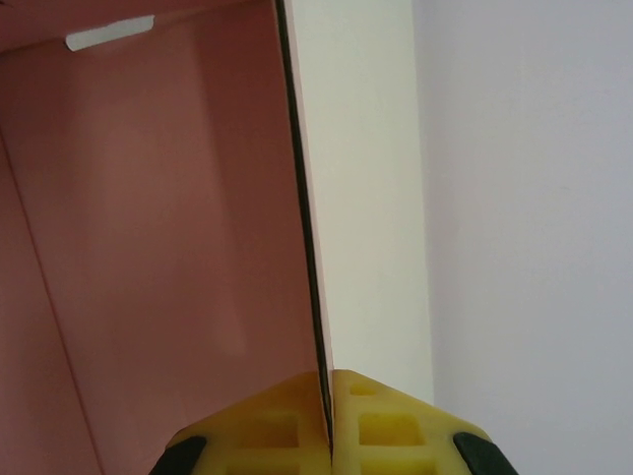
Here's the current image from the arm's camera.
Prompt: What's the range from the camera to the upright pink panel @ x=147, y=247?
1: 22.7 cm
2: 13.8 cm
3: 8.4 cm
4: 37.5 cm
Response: 2

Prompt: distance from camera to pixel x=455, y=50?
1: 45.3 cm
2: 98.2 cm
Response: 1

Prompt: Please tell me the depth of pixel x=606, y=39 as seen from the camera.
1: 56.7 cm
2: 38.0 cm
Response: 2

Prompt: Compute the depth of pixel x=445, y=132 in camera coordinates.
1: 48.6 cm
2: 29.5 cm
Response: 1

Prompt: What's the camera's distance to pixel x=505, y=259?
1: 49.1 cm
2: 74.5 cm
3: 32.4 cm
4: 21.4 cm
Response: 1

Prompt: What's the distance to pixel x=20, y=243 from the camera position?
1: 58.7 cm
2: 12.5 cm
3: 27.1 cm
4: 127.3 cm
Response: 2

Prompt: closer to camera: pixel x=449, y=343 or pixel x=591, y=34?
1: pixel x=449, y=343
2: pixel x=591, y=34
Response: 2

